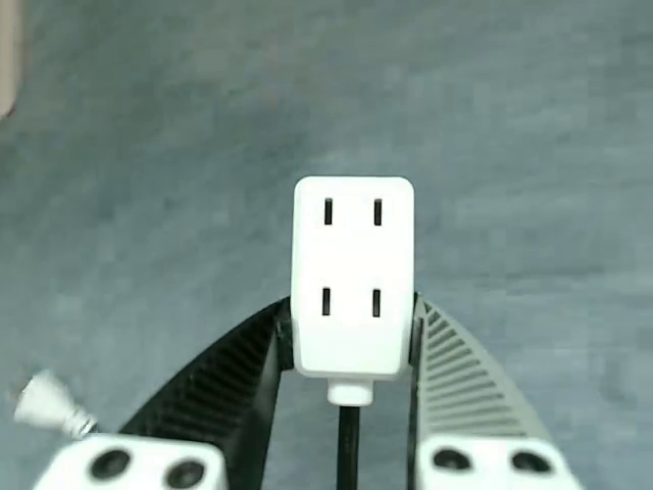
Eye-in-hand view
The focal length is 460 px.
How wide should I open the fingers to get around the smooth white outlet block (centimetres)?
3.1 cm
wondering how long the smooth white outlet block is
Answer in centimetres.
5.2 cm
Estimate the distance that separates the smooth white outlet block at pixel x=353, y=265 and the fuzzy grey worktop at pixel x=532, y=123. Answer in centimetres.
9.0 cm
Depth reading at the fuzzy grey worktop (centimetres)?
15.9 cm
